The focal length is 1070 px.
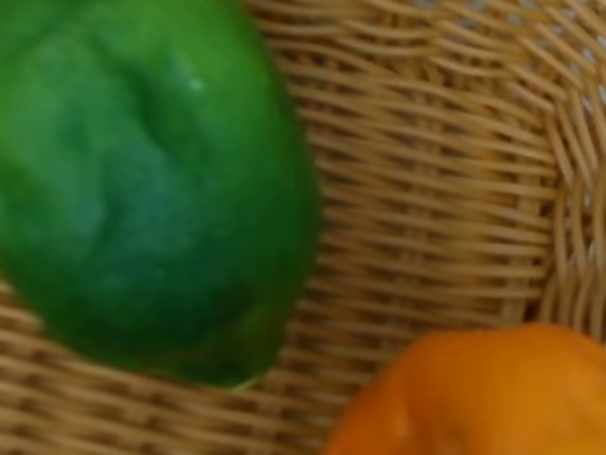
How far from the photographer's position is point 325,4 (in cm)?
24.1

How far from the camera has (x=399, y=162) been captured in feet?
0.831

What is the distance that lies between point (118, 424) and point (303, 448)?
0.134 ft

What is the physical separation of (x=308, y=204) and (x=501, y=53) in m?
0.073

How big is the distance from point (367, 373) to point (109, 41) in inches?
4.00

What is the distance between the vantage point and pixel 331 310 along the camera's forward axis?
0.793ft

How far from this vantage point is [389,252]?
0.815ft

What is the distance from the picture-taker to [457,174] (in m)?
0.254

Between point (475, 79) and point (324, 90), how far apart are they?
1.40 inches

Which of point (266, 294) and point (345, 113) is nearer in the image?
point (266, 294)

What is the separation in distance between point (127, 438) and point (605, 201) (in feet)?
0.382

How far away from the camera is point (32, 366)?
0.231 meters

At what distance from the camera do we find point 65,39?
177mm

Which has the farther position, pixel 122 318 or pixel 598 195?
pixel 598 195

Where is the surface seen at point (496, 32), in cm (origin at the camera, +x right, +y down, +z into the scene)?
(4.3, -4.4, 24.4)

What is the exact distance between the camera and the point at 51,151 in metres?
0.175

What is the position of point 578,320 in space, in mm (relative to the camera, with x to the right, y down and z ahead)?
(60, 20, 238)

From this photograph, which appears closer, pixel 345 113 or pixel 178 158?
pixel 178 158

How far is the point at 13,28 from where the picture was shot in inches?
7.10

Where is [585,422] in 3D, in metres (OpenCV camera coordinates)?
(0.047, 0.033, 0.182)
